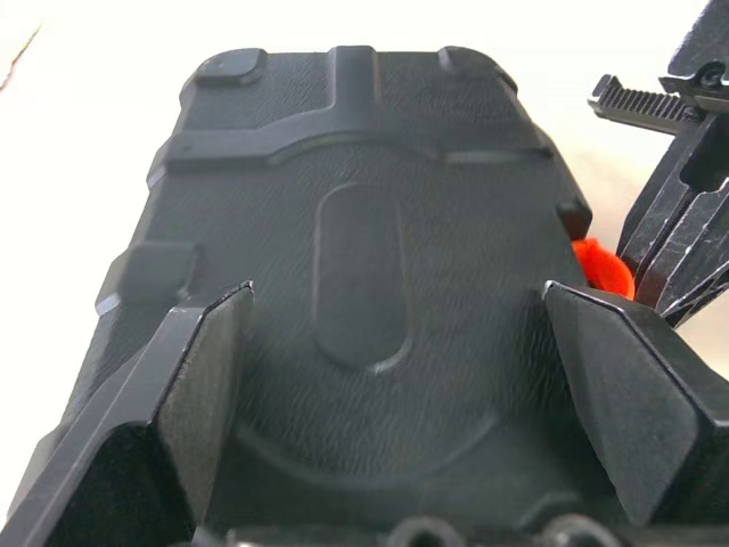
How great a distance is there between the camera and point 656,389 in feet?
0.209

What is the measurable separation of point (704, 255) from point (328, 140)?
10.4 cm

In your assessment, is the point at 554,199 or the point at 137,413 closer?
the point at 137,413

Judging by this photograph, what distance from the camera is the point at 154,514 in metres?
0.062

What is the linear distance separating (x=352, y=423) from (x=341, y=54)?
0.135 metres

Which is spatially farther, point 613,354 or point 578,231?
point 578,231

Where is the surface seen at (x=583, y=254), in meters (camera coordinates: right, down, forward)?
(0.058, -0.005, 0.117)

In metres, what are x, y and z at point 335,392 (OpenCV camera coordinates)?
(-0.006, 0.024, 0.091)

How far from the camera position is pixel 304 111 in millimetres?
144

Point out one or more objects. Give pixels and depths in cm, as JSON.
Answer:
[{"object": "black tool case", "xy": [365, 228], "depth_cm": 11.5}]

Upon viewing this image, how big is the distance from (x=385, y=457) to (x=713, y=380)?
0.054m

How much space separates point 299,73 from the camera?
0.523 feet

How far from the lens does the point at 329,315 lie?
0.333ft

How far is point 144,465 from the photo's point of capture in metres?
0.060

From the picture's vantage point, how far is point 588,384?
3.22 inches

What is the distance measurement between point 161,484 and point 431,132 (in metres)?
0.118

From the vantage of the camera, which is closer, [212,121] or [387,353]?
[387,353]

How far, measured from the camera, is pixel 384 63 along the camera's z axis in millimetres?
163
